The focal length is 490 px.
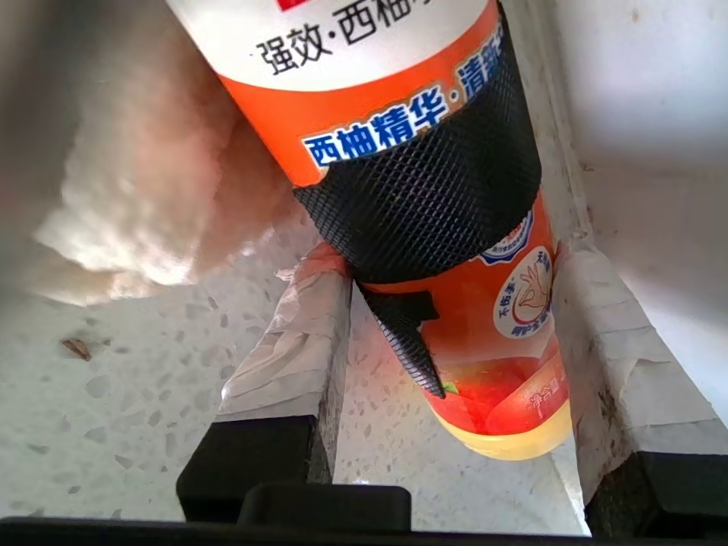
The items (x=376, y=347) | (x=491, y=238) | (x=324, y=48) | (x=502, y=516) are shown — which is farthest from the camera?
(x=502, y=516)

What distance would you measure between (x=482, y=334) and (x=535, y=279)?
18 mm

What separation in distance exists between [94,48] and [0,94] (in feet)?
0.05

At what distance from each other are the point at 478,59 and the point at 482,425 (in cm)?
9.6

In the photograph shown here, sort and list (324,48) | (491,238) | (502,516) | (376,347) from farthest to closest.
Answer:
1. (502,516)
2. (376,347)
3. (491,238)
4. (324,48)

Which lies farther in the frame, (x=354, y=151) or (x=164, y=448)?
(x=164, y=448)

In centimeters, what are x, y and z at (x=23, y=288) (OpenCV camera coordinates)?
(-6.0, 0.3, 9.2)

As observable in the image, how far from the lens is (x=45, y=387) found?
0.321 feet

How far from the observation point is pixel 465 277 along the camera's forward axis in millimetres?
106

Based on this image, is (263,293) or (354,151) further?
(263,293)

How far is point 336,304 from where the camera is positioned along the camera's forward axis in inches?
4.29

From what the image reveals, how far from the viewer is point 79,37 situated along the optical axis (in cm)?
8.3

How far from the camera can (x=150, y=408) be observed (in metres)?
0.11

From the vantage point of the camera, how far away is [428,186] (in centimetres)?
9.3

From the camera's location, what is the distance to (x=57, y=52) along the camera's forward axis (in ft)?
0.27

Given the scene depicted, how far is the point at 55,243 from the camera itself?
92 mm

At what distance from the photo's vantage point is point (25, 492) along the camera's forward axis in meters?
0.10

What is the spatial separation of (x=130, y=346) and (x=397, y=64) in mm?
78

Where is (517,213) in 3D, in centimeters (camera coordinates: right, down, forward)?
(3.3, -1.3, 10.2)

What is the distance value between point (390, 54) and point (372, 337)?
0.09m

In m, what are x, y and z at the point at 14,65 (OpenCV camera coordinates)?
(-0.053, -0.032, 0.080)

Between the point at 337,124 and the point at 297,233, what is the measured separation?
0.149 ft
